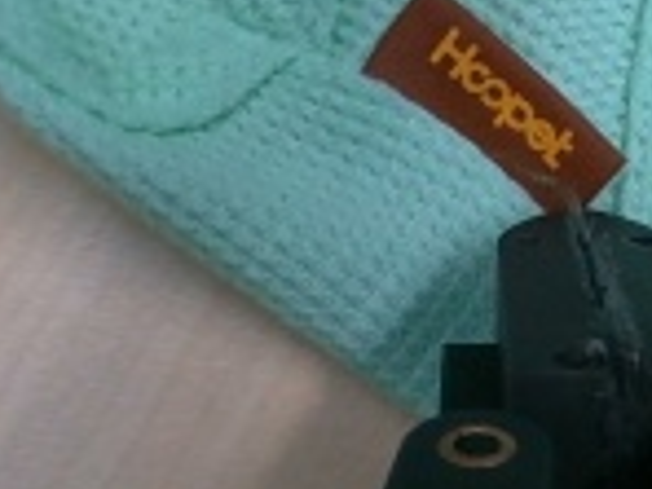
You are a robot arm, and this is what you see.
The range offset of the spot at pixel (11, 279) beyond the spot at pixel (583, 59) is 2.3 cm.
The actual distance between the spot at pixel (11, 279) and the spot at pixel (191, 33) is close to 3.9 cm.
Straight-line distance, the spot at pixel (323, 447) to the spot at pixel (583, 59): 5.2 cm.
The distance between the camera and the spot at pixel (323, 447) comes out to 11.2 cm.
